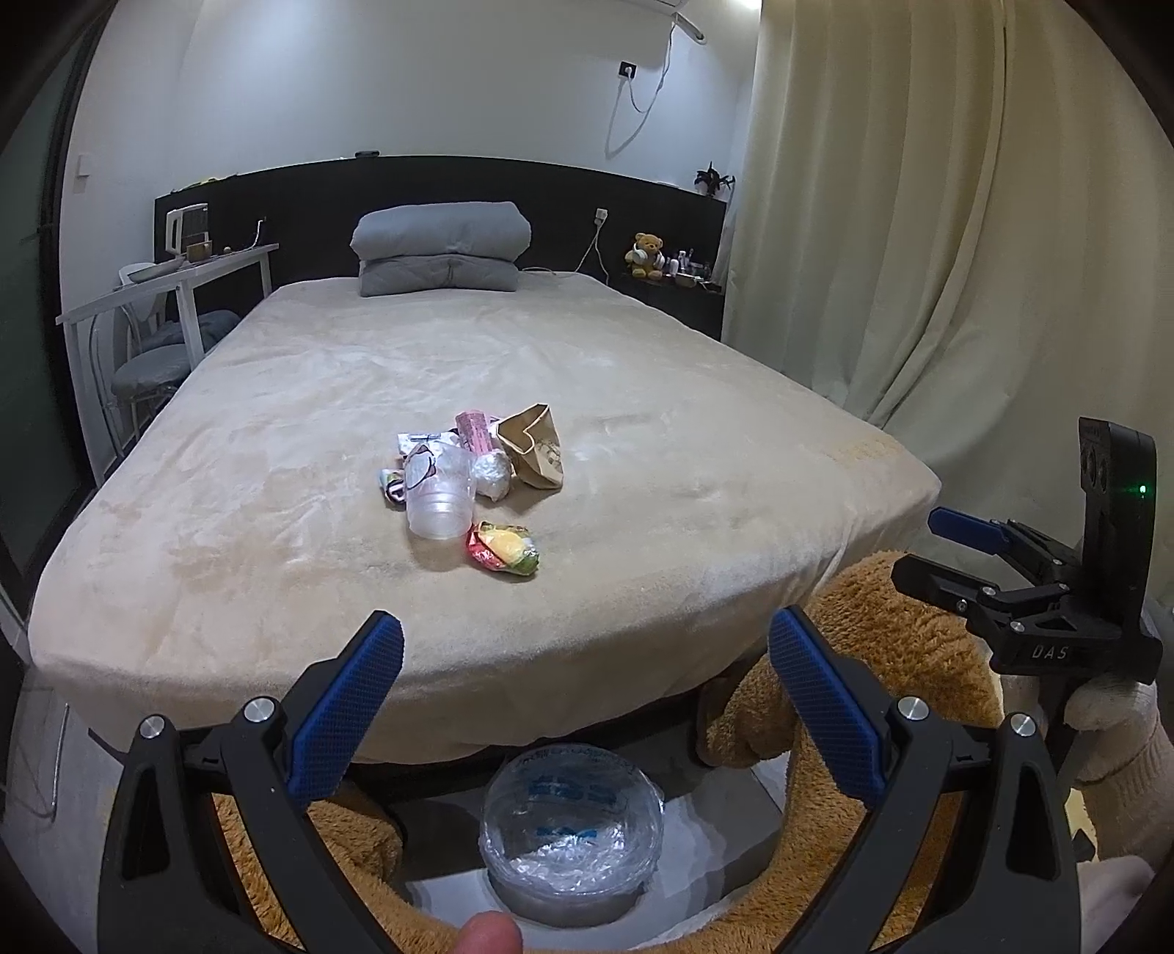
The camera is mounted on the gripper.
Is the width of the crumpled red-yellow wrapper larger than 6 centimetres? No
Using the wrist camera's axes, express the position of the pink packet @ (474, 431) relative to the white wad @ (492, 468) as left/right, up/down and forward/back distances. Left 3.2 centimetres; up 4.4 centimetres; forward 4.4 centimetres
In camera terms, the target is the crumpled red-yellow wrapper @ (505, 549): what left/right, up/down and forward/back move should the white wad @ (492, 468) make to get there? Right 2.2 centimetres; down 7.7 centimetres; back 4.8 centimetres
